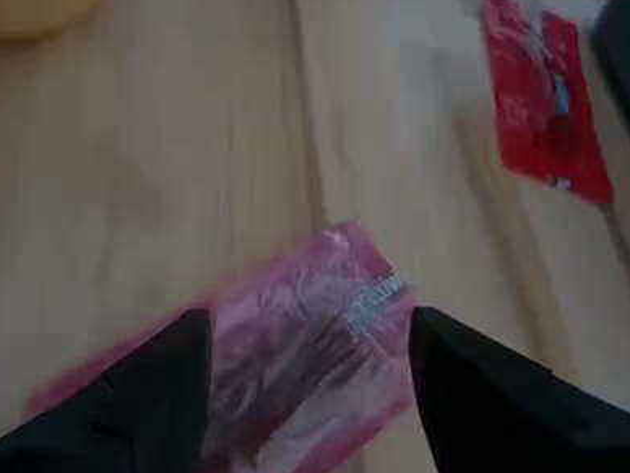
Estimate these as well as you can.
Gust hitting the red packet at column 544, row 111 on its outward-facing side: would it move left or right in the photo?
left
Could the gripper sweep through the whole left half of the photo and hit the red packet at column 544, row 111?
no
